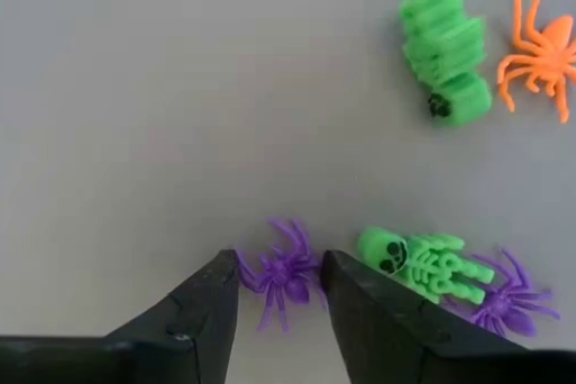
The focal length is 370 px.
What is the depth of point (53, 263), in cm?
9.6
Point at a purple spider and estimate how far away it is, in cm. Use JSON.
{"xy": [290, 271], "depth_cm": 9.5}
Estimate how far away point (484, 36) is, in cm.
8.3
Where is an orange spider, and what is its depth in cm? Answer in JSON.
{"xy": [557, 54], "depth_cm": 8.2}
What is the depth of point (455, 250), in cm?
9.1
